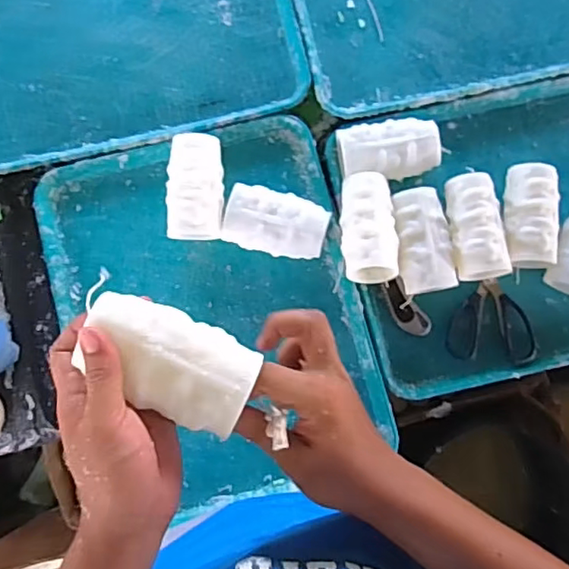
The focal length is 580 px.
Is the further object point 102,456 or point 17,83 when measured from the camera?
point 17,83

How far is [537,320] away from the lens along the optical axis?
27.39 inches

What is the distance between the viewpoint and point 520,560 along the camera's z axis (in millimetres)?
391

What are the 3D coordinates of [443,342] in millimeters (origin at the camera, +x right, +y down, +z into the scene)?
(189, 69, 695)

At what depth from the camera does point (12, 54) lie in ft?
2.37

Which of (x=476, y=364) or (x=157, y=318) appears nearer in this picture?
(x=157, y=318)

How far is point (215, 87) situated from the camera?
0.72 meters

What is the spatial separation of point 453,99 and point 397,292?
25.1 centimetres

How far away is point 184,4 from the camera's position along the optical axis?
72.6 centimetres

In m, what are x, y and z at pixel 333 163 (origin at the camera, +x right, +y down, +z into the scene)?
(0.060, -0.150, 0.711)

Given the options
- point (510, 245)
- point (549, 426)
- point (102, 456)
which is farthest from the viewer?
point (549, 426)

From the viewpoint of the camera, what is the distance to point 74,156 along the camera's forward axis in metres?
0.71

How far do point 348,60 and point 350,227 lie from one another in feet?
0.76

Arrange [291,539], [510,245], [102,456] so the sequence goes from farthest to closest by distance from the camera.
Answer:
[510,245] → [291,539] → [102,456]

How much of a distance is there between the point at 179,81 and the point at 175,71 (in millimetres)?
14

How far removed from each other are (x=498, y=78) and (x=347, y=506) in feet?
1.84

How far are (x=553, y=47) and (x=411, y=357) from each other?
43.6 cm

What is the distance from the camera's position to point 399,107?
0.71m

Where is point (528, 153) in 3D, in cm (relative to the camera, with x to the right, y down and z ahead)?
(30.6, -16.5, 72.1)

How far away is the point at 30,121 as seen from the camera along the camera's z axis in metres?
0.71

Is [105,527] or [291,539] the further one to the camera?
[291,539]

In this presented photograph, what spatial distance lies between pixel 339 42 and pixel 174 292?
378mm

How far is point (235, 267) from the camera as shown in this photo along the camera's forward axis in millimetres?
706
